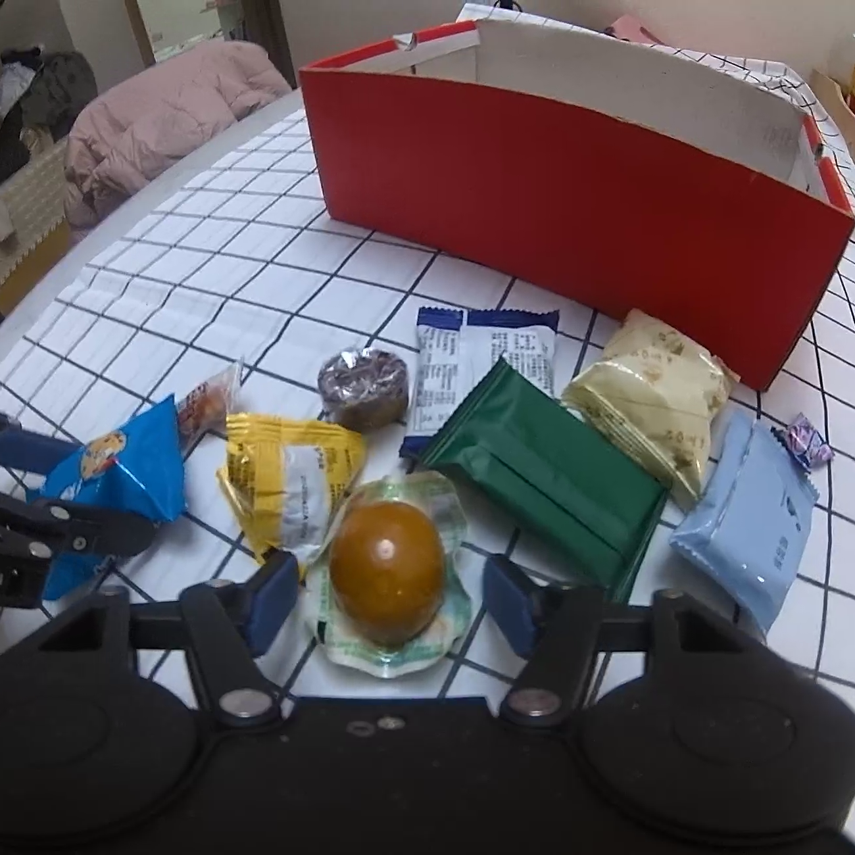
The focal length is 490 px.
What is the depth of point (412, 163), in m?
0.23
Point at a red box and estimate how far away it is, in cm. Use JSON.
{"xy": [569, 191], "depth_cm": 18.3}
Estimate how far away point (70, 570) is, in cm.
16.3
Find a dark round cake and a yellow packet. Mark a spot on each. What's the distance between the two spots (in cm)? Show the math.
Dark round cake: at (364, 389), depth ≈ 18.1 cm
Yellow packet: at (291, 479), depth ≈ 16.0 cm
Difference in the image plane ≈ 3.9 cm
Depth difference = 18.1 − 16.0 = 2.1 cm
Distance = √(difference in the image plane² + depth difference²) = √(3.9² + 2.1²) = 4.4 cm
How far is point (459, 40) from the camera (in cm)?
28.6
